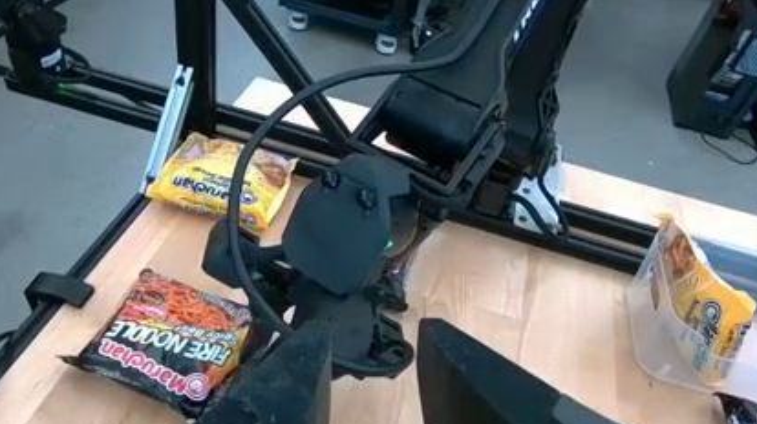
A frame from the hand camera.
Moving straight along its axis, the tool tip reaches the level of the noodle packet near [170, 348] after 0.334 meters.
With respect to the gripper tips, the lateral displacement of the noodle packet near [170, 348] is 0.130 meters left.
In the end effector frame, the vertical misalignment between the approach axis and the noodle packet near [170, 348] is 0.201 meters down.
